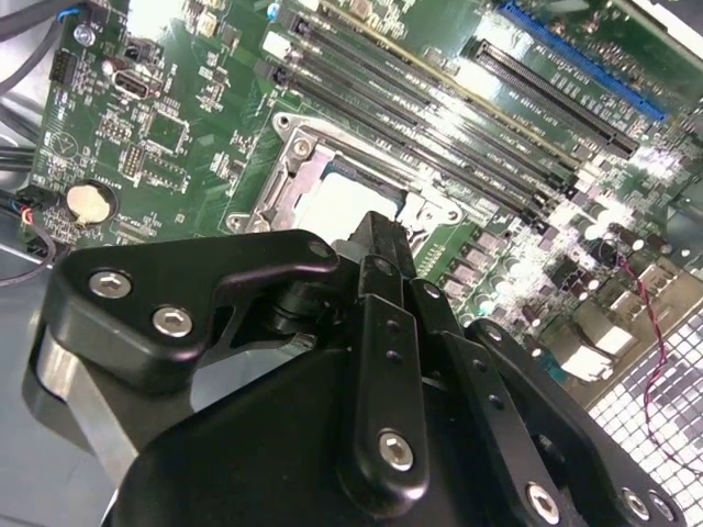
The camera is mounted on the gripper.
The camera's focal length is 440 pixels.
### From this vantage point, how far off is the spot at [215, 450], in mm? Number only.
58

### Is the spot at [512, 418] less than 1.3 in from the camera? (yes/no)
no

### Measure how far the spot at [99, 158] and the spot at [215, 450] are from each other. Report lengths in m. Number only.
0.194

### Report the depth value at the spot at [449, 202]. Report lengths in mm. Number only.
219

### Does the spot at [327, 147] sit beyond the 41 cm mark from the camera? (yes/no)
no

